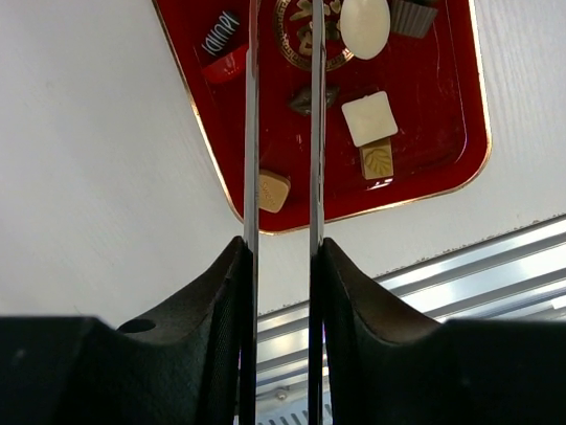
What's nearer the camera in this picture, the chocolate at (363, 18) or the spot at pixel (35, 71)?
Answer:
The chocolate at (363, 18)
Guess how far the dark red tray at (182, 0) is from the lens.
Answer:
23.8 cm
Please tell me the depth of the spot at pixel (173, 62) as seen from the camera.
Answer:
25.6 cm
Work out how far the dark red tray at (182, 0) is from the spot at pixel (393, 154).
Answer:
16.0 cm
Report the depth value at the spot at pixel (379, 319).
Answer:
8.0 cm
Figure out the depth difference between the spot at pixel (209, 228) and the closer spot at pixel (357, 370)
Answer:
23.7 cm
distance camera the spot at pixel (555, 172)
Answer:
26.5 cm
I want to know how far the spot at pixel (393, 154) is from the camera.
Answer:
26.7 cm
